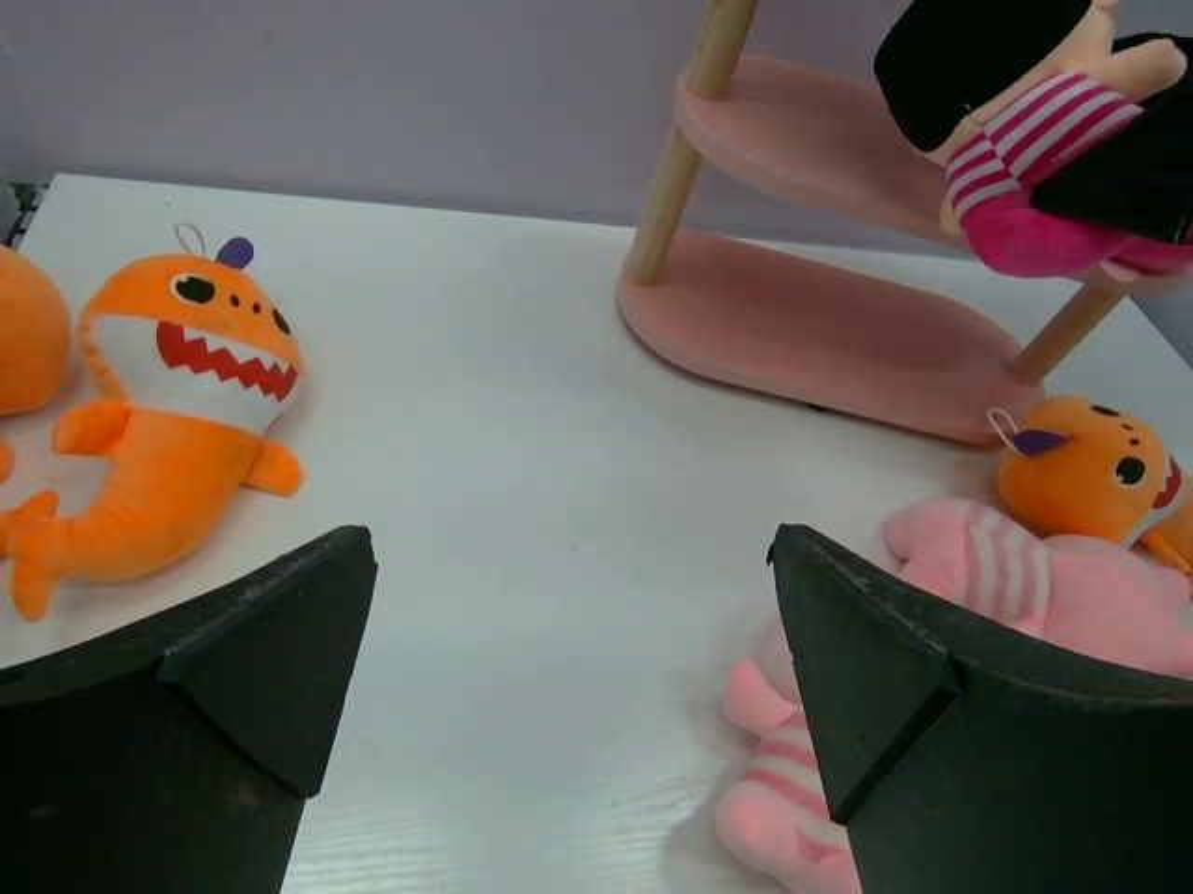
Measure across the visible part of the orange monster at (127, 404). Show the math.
True span ≈ 14.9 cm
Endpoints: (87, 306), (189, 554)
Span in pixels = sqrt((189 - 87)^2 + (554 - 306)^2) = 268 px
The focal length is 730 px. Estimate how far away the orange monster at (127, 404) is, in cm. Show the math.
Distance = focal length * true span / span in pixels = 730 * 14.9 / 268 = 40.6 cm
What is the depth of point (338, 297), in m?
0.568
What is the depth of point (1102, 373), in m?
0.737
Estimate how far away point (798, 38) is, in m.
0.591
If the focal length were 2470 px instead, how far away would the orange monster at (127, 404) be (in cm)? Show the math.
Distance = focal length * true span / span in pixels = 2470 * 14.9 / 268 = 137.3 cm
